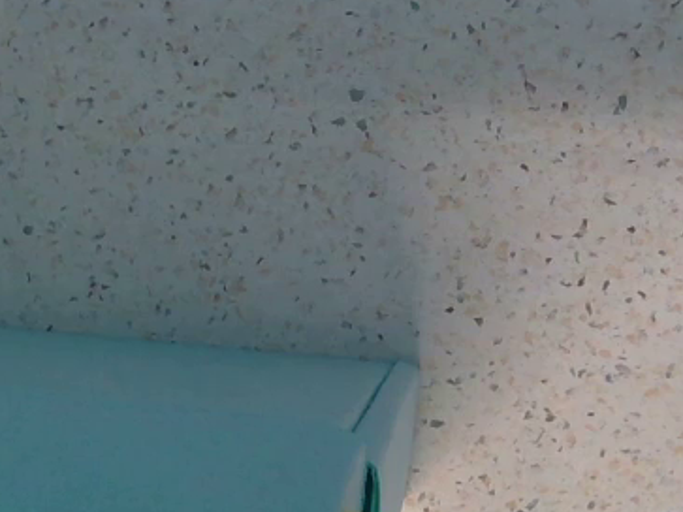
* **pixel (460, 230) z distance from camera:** 0.208 m
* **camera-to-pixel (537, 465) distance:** 0.202 m
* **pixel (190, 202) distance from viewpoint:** 0.220 m
